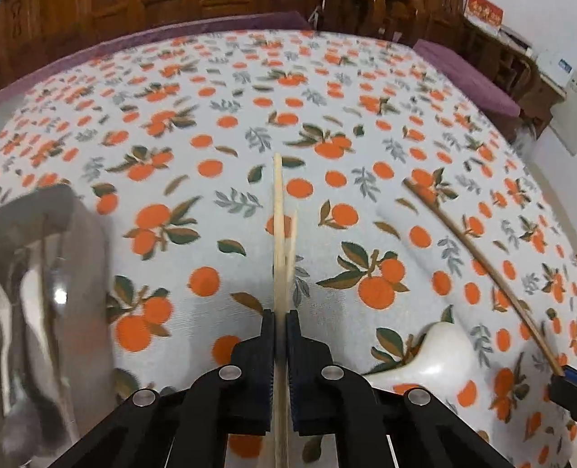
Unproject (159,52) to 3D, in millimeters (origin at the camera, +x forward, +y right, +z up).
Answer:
(370, -221, 322)

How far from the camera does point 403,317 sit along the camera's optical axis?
0.578 ft

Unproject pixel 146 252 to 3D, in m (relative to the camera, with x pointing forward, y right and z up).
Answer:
(0.181, -0.102, -0.012)

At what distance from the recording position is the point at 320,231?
20.5 centimetres

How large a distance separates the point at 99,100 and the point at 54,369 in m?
0.338

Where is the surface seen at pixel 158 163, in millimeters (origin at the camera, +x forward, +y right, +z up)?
(226, -116, 65)

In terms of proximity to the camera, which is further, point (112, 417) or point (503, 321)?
point (503, 321)

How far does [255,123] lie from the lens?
0.873 ft

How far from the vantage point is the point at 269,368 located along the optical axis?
0.082 metres

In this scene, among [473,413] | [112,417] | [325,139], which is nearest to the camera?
[112,417]

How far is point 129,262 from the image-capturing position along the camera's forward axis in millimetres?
175

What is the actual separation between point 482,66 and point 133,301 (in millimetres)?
1514

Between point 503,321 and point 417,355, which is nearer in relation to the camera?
point 417,355

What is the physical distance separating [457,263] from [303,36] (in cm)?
48.6

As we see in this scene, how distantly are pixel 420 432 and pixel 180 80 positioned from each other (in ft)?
1.326

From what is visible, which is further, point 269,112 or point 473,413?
point 269,112

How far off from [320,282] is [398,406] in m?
0.120

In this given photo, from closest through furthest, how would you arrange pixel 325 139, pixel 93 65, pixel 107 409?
pixel 107 409, pixel 325 139, pixel 93 65

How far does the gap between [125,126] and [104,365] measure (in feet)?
0.806

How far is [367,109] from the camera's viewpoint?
30.7 cm

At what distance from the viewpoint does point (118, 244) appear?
0.595ft

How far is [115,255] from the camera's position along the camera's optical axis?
0.176m

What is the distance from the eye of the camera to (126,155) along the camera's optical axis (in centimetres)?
22.9
